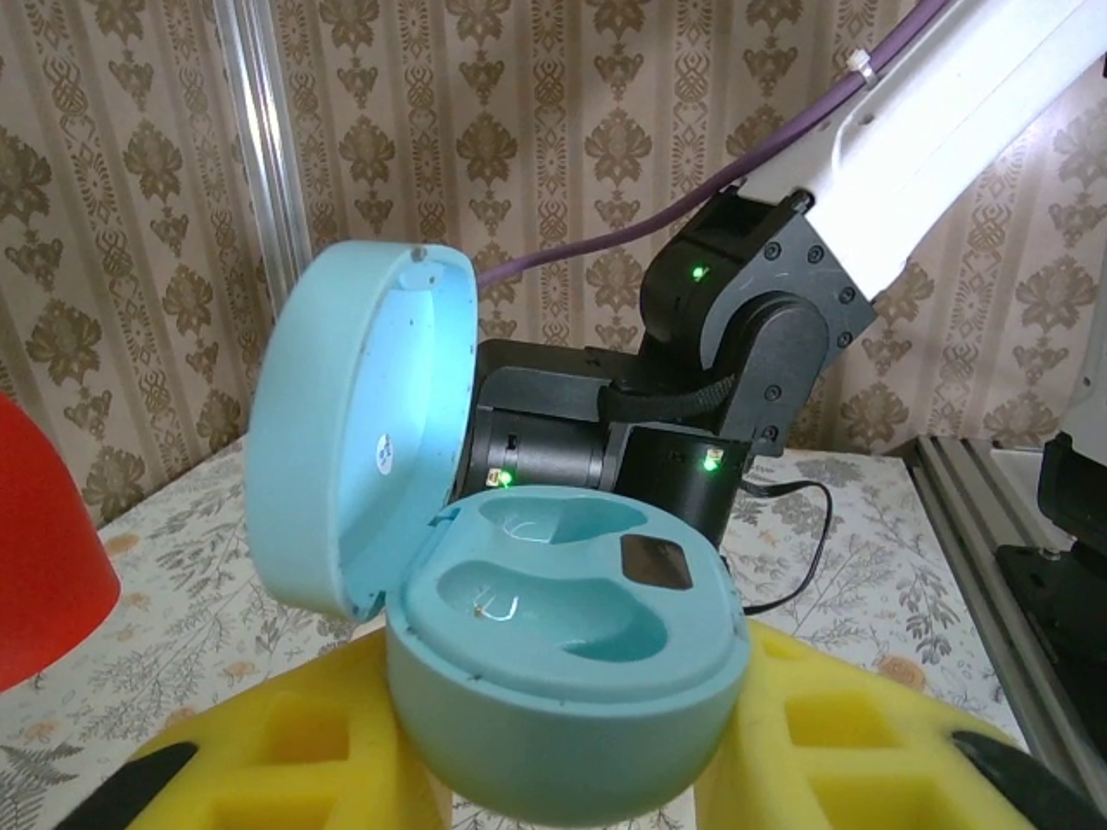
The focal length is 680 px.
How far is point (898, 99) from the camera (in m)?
0.24
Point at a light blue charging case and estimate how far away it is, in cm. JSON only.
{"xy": [537, 704], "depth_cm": 6.2}
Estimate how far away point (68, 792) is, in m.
0.36
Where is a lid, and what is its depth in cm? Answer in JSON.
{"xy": [317, 427], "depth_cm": 7.9}
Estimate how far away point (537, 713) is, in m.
0.06
